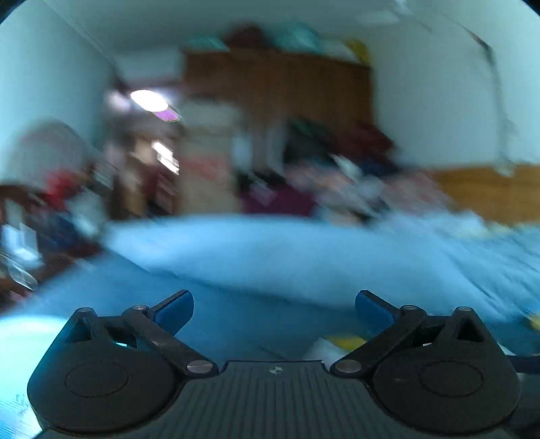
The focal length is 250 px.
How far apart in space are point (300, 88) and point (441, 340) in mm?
2506

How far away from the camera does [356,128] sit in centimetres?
201.1

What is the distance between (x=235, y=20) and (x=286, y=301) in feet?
8.360

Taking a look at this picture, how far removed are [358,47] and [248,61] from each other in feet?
4.023

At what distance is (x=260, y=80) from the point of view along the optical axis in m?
2.090

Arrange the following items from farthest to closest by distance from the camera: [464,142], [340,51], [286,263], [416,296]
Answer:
1. [340,51]
2. [464,142]
3. [286,263]
4. [416,296]

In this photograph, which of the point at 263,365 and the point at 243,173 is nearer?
the point at 263,365

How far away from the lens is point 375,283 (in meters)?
0.659

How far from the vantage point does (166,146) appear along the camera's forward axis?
2398mm

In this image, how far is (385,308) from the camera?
10.0 cm

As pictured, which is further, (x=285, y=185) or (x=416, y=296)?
(x=285, y=185)

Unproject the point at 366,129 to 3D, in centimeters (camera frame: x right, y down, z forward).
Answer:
(78.6, -87.6, 197.7)

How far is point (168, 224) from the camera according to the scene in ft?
3.523

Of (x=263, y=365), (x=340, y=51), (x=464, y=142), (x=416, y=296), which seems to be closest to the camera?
(x=263, y=365)

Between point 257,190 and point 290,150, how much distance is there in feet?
1.400

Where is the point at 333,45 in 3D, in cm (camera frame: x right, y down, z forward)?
(61.4, -195.1, 208.1)

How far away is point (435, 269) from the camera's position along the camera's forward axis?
61.8 centimetres

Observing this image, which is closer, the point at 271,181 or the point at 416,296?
the point at 416,296

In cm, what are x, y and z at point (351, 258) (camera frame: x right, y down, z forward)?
(22.3, 8.2, 71.3)

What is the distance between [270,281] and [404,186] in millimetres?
1191

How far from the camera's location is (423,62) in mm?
1415

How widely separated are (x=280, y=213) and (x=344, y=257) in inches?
44.36

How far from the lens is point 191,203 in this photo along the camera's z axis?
1825 mm
